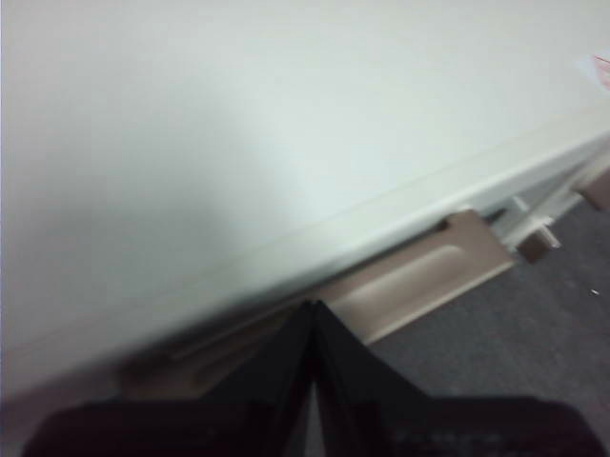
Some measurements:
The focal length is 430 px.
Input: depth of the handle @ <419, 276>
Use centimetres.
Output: I'd estimate 14.8 centimetres.
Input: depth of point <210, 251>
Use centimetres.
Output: I'd estimate 13.3 centimetres.
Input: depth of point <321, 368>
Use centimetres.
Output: I'd estimate 10.5 centimetres.
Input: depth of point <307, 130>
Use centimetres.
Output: I'd estimate 16.0 centimetres.
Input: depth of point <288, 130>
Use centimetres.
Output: I'd estimate 15.9 centimetres.
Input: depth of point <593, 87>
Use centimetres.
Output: I'd estimate 18.3 centimetres.
